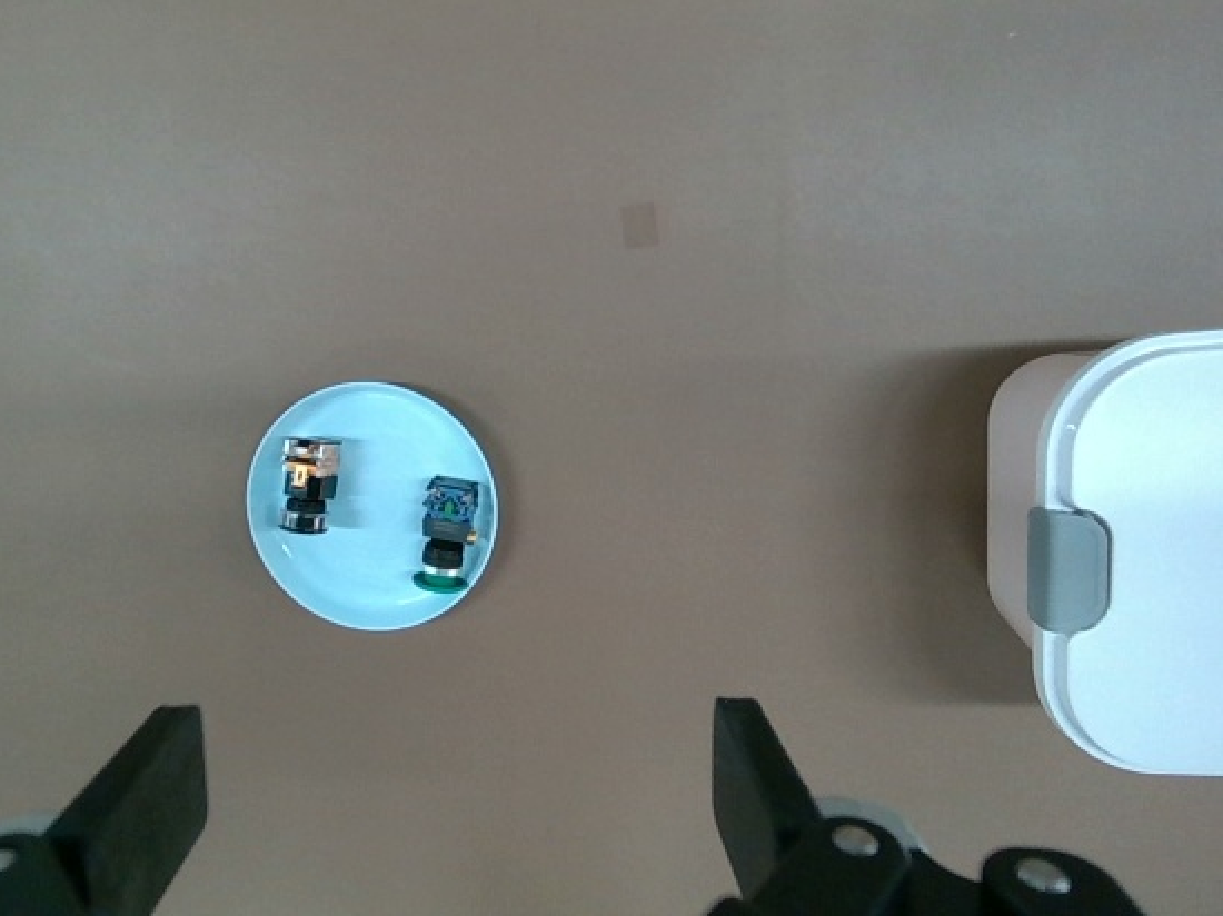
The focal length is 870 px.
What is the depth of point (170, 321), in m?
0.637
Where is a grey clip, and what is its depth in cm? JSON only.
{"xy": [1070, 570], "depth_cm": 44.2}
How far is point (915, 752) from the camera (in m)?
0.621
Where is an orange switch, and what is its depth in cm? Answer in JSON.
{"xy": [314, 481], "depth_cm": 60.3}
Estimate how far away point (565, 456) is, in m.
0.619
